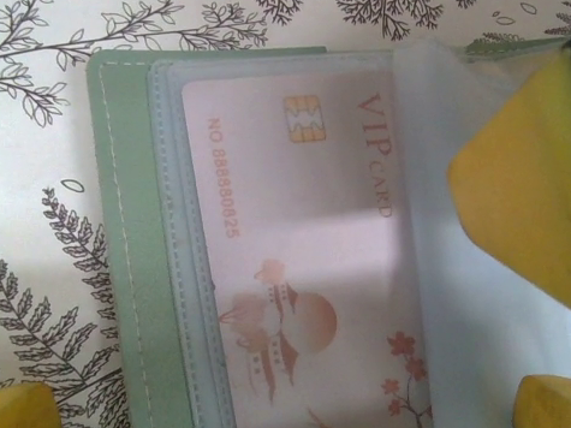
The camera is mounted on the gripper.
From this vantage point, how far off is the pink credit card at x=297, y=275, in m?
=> 0.102 metres
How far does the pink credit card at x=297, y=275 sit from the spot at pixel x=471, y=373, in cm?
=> 4.3 centimetres
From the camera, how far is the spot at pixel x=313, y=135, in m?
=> 0.110 metres
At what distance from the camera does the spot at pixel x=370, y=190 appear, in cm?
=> 11.0 centimetres
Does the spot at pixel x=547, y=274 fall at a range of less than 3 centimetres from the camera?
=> no
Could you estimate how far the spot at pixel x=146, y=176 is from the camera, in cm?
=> 10.0 centimetres
